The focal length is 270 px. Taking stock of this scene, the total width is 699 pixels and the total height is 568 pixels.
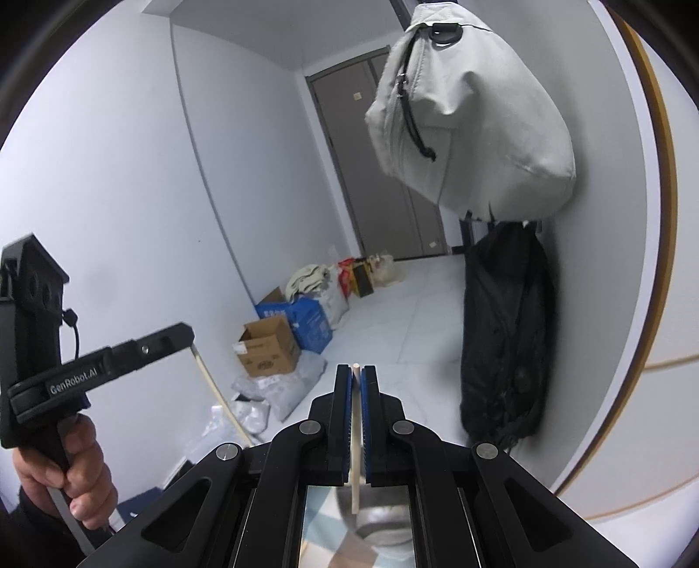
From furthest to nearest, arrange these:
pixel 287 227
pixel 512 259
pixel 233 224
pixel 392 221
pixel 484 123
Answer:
pixel 392 221 → pixel 287 227 → pixel 233 224 → pixel 512 259 → pixel 484 123

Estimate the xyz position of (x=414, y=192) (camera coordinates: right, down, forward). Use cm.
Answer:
(49.8, -96.8, 215.8)

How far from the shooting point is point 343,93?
1.855 m

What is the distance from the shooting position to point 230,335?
1243 mm

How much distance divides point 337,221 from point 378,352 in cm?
146.9

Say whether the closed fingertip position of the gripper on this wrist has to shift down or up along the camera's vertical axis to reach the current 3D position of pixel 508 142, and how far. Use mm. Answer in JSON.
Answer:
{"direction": "up", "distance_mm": 173}

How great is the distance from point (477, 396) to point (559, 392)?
14.4 centimetres

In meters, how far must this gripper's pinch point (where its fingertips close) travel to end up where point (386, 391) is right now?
1.064

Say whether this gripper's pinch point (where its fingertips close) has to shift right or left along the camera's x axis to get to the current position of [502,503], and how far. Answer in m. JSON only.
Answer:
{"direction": "right", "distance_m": 0.034}

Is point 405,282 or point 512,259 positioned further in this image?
point 405,282

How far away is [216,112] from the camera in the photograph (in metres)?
1.122

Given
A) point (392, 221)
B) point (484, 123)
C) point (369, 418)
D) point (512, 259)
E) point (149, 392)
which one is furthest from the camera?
point (392, 221)

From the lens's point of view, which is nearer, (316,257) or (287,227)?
(287,227)

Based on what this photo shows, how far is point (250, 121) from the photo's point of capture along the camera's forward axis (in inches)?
54.48

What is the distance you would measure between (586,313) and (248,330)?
1.357 meters

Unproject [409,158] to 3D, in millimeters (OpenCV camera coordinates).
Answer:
(52, -144, 237)

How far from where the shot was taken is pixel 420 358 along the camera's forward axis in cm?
125.1

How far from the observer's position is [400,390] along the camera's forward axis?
1106mm

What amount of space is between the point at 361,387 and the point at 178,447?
1.239 metres

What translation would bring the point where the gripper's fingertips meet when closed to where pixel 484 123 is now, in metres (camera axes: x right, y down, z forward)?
(0.108, -0.191, 0.045)

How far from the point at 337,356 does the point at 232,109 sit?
5.477ft

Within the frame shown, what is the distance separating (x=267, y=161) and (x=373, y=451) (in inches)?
74.77

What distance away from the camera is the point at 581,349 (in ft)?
0.717

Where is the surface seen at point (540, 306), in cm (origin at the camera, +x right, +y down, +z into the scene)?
(24.8, 0.4, 30.4)

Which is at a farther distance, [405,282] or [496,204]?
[405,282]

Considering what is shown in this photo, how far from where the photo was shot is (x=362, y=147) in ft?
6.885

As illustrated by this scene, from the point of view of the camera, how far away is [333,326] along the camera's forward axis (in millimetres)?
1685
